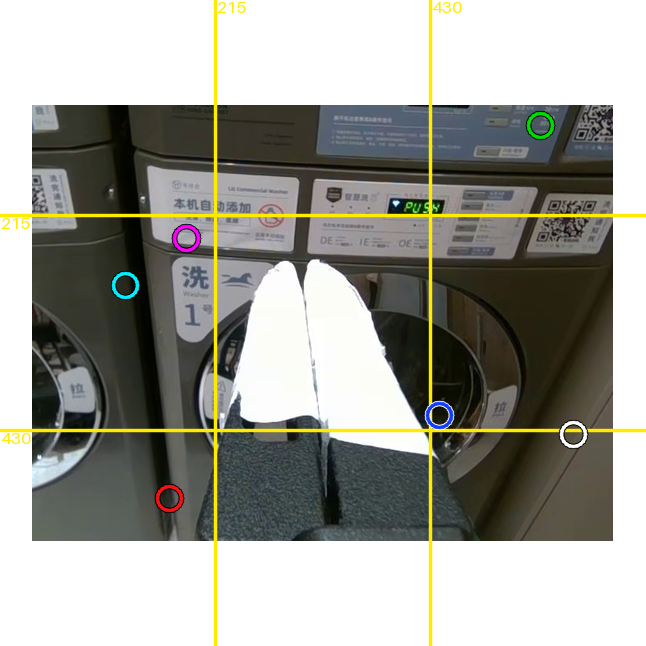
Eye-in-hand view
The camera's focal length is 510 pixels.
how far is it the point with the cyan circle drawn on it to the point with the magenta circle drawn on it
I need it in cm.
15.3 centimeters

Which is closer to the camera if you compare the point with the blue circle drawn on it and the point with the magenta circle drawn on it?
the point with the magenta circle drawn on it

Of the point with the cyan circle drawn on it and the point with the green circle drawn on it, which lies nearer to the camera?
the point with the green circle drawn on it

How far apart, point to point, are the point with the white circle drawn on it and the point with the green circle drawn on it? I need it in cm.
58.7 centimeters

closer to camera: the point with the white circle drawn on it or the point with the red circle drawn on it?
the point with the white circle drawn on it

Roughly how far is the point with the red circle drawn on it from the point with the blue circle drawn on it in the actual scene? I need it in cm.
62.7 centimeters

